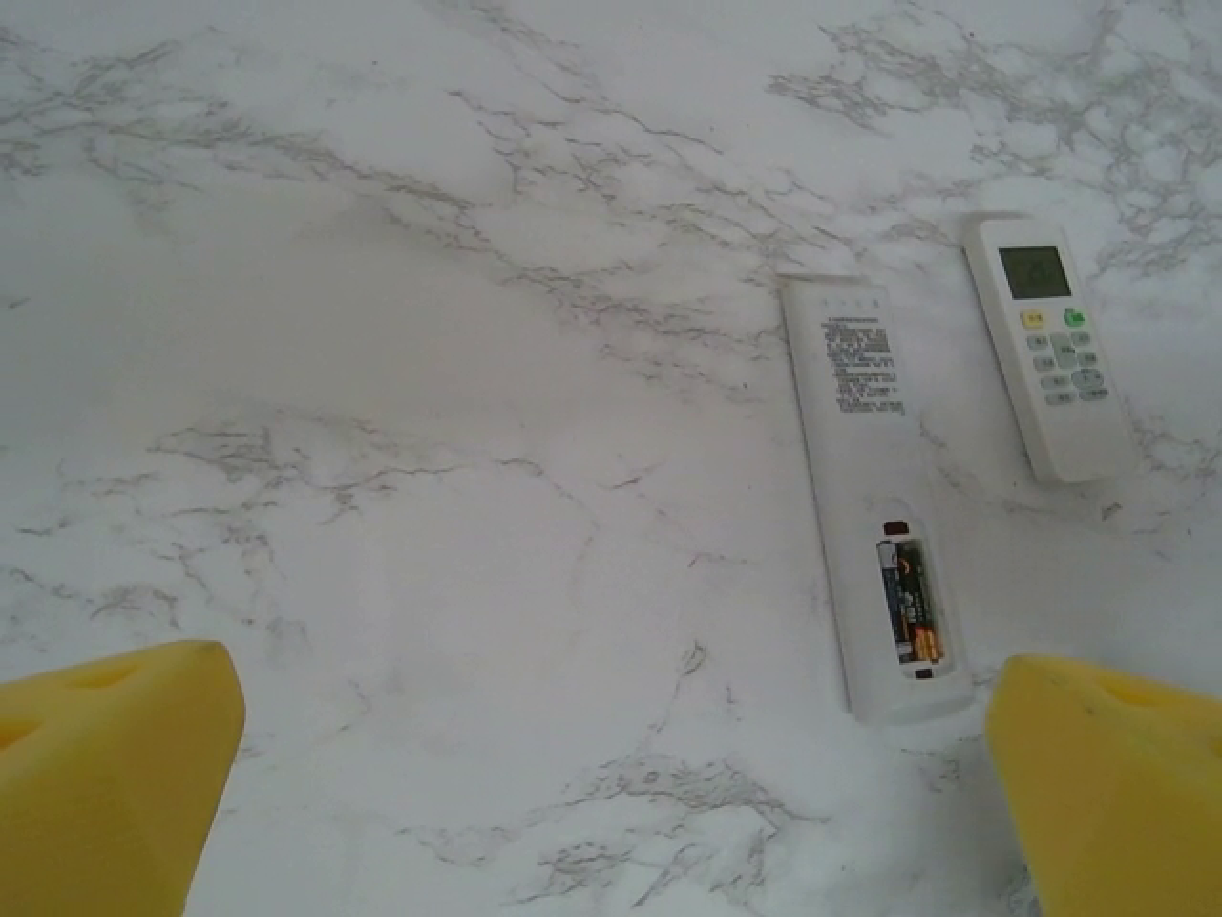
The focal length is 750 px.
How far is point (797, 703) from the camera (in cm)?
28.7
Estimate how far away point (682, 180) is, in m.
0.334
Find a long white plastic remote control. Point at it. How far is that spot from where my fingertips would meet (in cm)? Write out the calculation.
Where the fingertips would meet: pixel (616, 688), depth ≈ 9.5 cm
Long white plastic remote control: pixel (1037, 310), depth ≈ 35.0 cm
Forward = object depth − fingertip depth = 35.0 − 9.5 = 25.5 cm
Right of the fingertips ≈ 20.2 cm
Down from the fingertips ≈ -9.8 cm
Straight-line distance = √(forward² + right² + down²) = √(25.5² + 20.2² + (-9.8)²) = 34.0 cm
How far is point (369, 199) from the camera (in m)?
0.291
